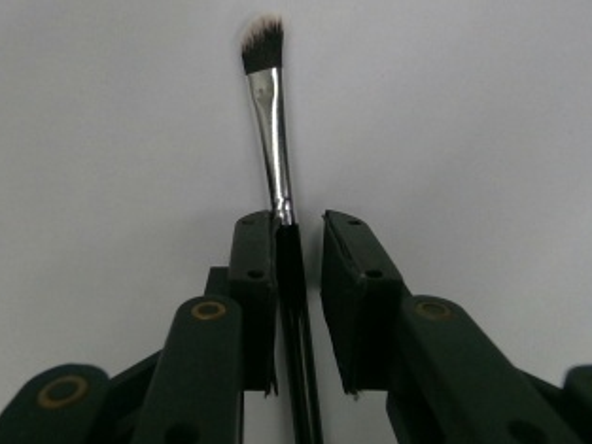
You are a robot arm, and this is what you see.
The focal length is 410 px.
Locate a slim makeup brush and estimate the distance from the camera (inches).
column 271, row 119, 4.3 inches
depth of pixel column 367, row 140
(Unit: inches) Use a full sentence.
Pixel column 367, row 140 appears at a camera distance of 4.4 inches.
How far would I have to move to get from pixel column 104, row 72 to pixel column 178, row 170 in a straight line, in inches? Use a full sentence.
The segment joining pixel column 104, row 72 and pixel column 178, row 170 has a length of 1.3 inches.
